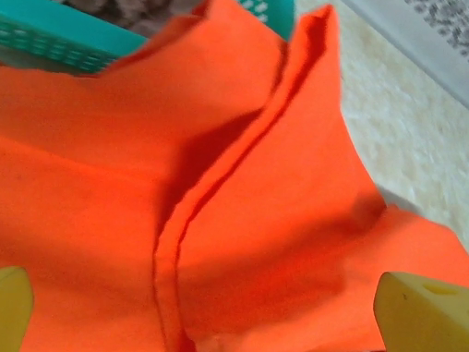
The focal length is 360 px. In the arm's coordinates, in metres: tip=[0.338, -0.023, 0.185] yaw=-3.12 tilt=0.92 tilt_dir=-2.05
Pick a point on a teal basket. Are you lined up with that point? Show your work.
Teal basket: pixel (5, 14)
Where the gripper would land if it went straight down: (62, 279)
Error right in the picture ≈ -0.058 m
Error up in the picture ≈ 0.106 m
Picture right, in the arm's axes = (cos(yaw), sin(yaw)) = (cos(-3.12), sin(-3.12)) = (-1.000, -0.022)
Picture up, in the arm's axes = (-sin(yaw), cos(yaw)) = (0.022, -1.000)
Move = error right × picture right + error up × picture up = -0.058 × (-1.000, -0.022) + 0.106 × (0.022, -1.000) = (0.060, -0.105) m
Target = tip + move = (0.338, -0.023) + (0.060, -0.105) = (0.398, -0.128) m
Distance to move = √(0.060² + (-0.105)²) = 0.121 m
Lined up (within 0.02 m)? 0.121 ≥ 0.02, so no
